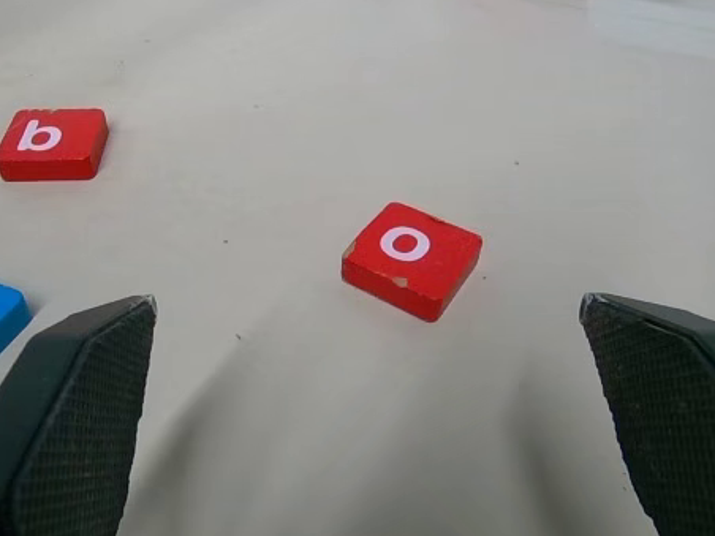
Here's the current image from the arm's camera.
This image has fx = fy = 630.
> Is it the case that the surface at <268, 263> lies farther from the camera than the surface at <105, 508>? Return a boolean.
true
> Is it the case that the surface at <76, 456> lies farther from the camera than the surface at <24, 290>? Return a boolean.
false
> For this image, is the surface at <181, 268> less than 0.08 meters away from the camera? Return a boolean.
false
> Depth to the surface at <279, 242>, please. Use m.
0.175 meters
